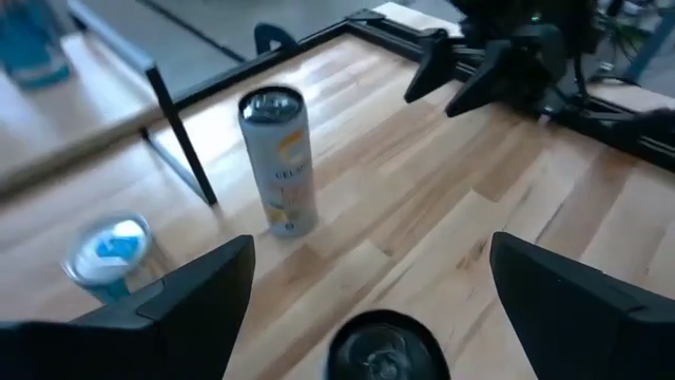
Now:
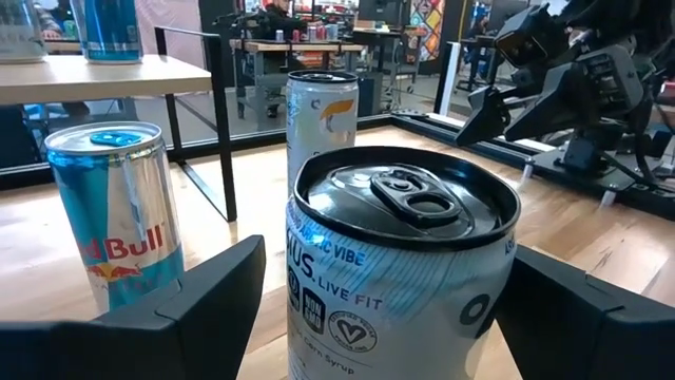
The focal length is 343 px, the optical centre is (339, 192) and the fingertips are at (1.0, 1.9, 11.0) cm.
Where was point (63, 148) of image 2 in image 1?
[80, 271]
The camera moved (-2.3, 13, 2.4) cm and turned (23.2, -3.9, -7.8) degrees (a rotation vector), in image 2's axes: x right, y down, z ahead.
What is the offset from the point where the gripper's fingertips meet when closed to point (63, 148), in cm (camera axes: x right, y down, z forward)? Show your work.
Match in image 1: (80, 271)
Lens distortion: small
Corrected for the turn = (80, 271) rotated by (-23.2, 3.9, 7.8) degrees = (56, 390)
Shift in y = 390 - 148 = 242 px
Pixels from centre = 390 - 192 = 198 px
Depth = (focal length × move down - pixels from centre × move ahead) / shift = (343 × 13 - 198 × 2.4) / 242 = (4459 - 475.2) / 242 = 3983.8 / 242 = 16.5 cm
Right of the camera ≈ -13.5 cm
Down from the camera ≈ -2.2 cm
Offset = (right, down, depth) - fingertips = (-13.5, -2.2, 16.5) - (1.0, 1.9, 11.0) = (-14.5, -4.1, 5.5) cm
Between the fingers? no
